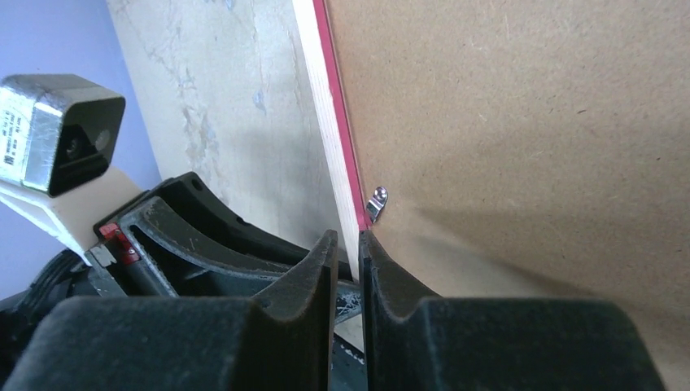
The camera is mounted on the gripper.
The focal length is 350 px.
**Question:** Which object, point (654, 186) or point (19, 120), has more distance to the camera?
**Answer:** Point (19, 120)

**Question:** Depth of point (213, 94) from the viewer?
**Answer:** About 29.9 cm

**Question:** What is the distance between the camera and point (487, 212)?
**Answer:** About 13.7 cm

**Question:** What is the true 3D distance from point (80, 195) to point (487, 212)?
**Answer:** About 17.6 cm

**Question:** In the actual world, point (654, 186) is how far from point (19, 120)?
**Answer:** About 21.5 cm

**Question:** How far into the scene is point (80, 195), counting from the camera?
**Answer:** About 15.7 cm

